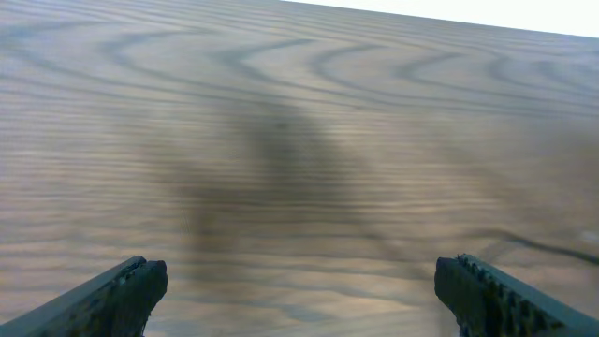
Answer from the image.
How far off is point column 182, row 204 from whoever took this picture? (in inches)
9.4 in
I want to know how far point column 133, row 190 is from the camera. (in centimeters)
23.6 cm
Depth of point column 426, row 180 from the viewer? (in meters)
0.298 m
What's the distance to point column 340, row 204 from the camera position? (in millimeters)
268 mm
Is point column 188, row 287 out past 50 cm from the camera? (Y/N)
N
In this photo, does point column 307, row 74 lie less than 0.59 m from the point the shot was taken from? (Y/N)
Y
